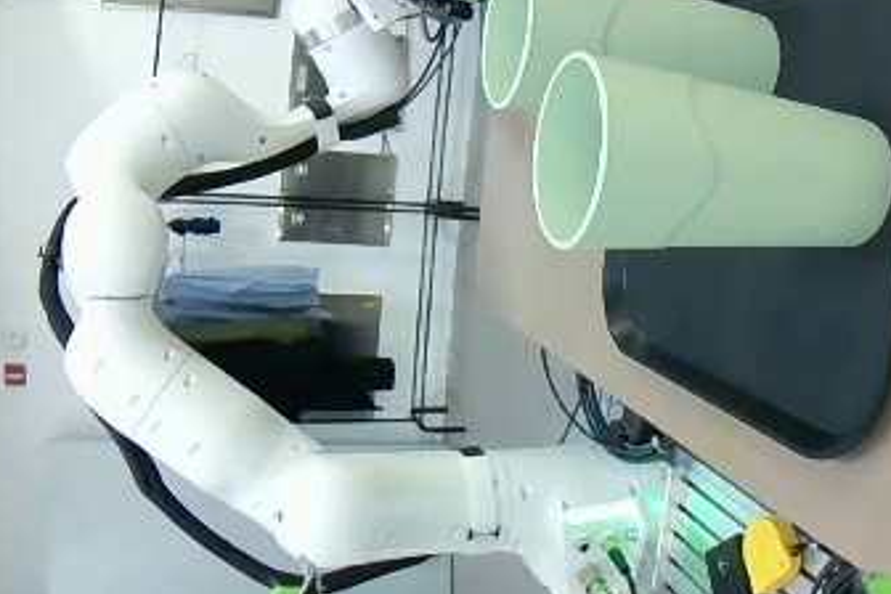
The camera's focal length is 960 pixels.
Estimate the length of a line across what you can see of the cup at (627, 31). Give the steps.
Actual size ≈ 16.9 cm
Edge pixels: (483, 31), (772, 31)
Apparent size = 772 - 483 = 289 px
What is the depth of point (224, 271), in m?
4.073
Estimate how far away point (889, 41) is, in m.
0.442
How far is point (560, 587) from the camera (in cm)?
100.3
